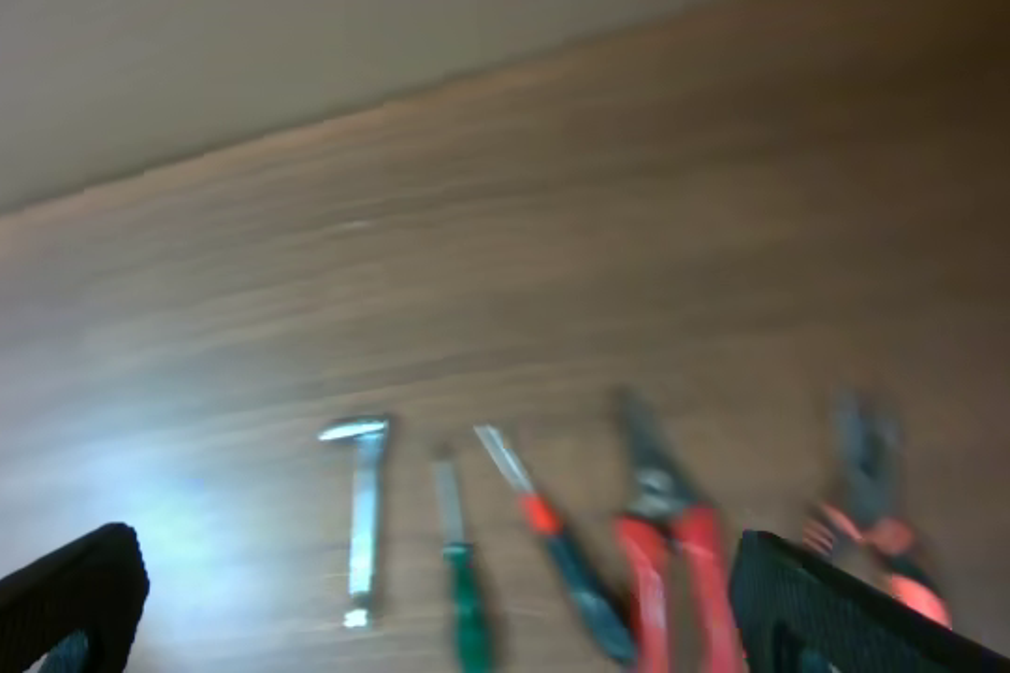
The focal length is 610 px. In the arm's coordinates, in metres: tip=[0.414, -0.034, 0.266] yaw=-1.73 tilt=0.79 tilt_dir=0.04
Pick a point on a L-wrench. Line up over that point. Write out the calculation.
L-wrench: pixel (363, 524)
Going straight down, the gripper lands at: (536, 550)
Gap right in the picture ≈ -0.107 m
Gap up in the picture ≈ 0.015 m
Picture right, in the arm's axes = (cos(yaw), sin(yaw)) = (cos(-1.73), sin(-1.73)) = (-0.159, -0.987)
Picture up, in the arm's axes = (-sin(yaw), cos(yaw)) = (0.987, -0.159)
Move = gap right · picture right + gap up · picture up = -0.107 · (-0.159, -0.987) + 0.015 · (0.987, -0.159) = (0.032, 0.103) m
Goal = tip + move = (0.414, -0.034) + (0.032, 0.103) = (0.446, 0.069) m
Length of the move = √(0.032² + 0.103²) = 0.108 m
Lined up before the move (within 0.02 m)? 0.108 ≥ 0.02, so no
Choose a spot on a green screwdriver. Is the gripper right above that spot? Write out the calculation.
Green screwdriver: pixel (459, 559)
Going straight down, the gripper lands at: (536, 550)
Gap right in the picture ≈ -0.045 m
Gap up in the picture ≈ -0.005 m
Picture right, in the arm's axes = (cos(yaw), sin(yaw)) = (cos(-1.73), sin(-1.73)) = (-0.159, -0.987)
Picture up, in the arm's axes = (-sin(yaw), cos(yaw)) = (0.987, -0.159)
Move = gap right · picture right + gap up · picture up = -0.045 · (-0.159, -0.987) + (-0.005) · (0.987, -0.159) = (0.002, 0.045) m
Goal = tip + move = (0.414, -0.034) + (0.002, 0.045) = (0.416, 0.011) m
Length of the move = √(0.002² + 0.045²) = 0.045 m
Lined up (within 0.02 m)? 0.045 ≥ 0.02, so no
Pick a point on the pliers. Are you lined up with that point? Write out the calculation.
Pliers: pixel (874, 524)
Going straight down, the gripper lands at: (536, 550)
Gap right in the picture ≈ 0.179 m
Gap up in the picture ≈ 0.014 m
Picture right, in the arm's axes = (cos(yaw), sin(yaw)) = (cos(-1.73), sin(-1.73)) = (-0.159, -0.987)
Picture up, in the arm's axes = (-sin(yaw), cos(yaw)) = (0.987, -0.159)
Move = gap right · picture right + gap up · picture up = 0.179 · (-0.159, -0.987) + 0.014 · (0.987, -0.159) = (-0.015, -0.179) m
Goal = tip + move = (0.414, -0.034) + (-0.015, -0.179) = (0.399, -0.213) m
Length of the move = √((-0.015)² + (-0.179)²) = 0.180 m
Lined up (within 0.02 m)? 0.180 ≥ 0.02, so no
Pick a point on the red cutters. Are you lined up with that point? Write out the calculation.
Red cutters: pixel (700, 537)
Going straight down, the gripper lands at: (536, 550)
Gap right in the picture ≈ 0.088 m
Gap up in the picture ≈ 0.007 m
Picture right, in the arm's axes = (cos(yaw), sin(yaw)) = (cos(-1.73), sin(-1.73)) = (-0.159, -0.987)
Picture up, in the arm's axes = (-sin(yaw), cos(yaw)) = (0.987, -0.159)
Move = gap right · picture right + gap up · picture up = 0.088 · (-0.159, -0.987) + 0.007 · (0.987, -0.159) = (-0.007, -0.088) m
Goal = tip + move = (0.414, -0.034) + (-0.007, -0.088) = (0.407, -0.122) m
Length of the move = √((-0.007)² + (-0.088)²) = 0.088 m
Lined up (within 0.02 m)? 0.088 ≥ 0.02, so no
